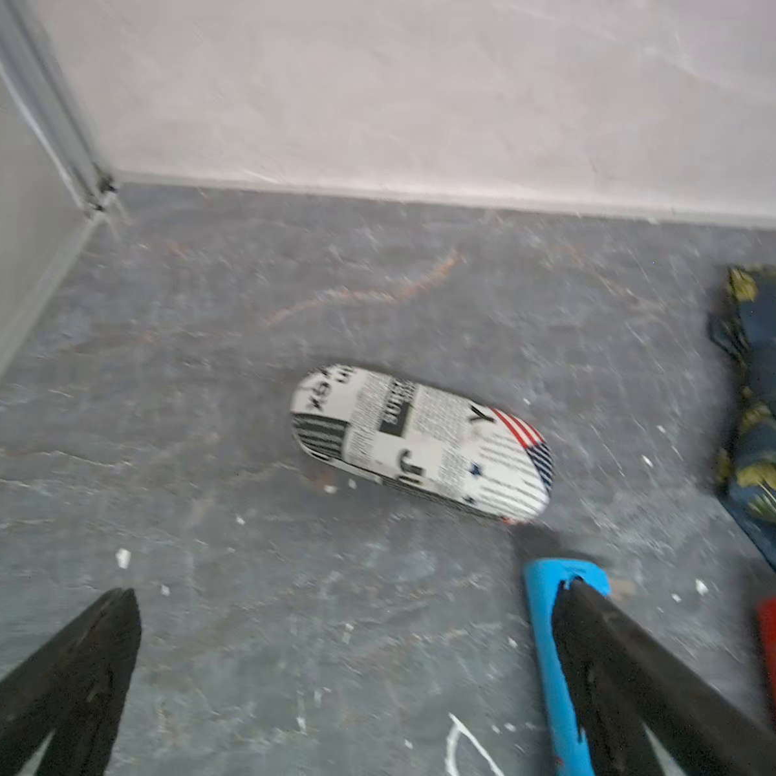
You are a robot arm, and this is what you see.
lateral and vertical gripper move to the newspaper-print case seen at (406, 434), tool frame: Right by 3 centimeters, down by 6 centimeters.
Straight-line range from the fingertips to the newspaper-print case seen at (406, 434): 16 centimeters.
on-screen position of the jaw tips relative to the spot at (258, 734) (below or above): Above.
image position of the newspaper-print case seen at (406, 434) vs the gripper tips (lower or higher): Higher.
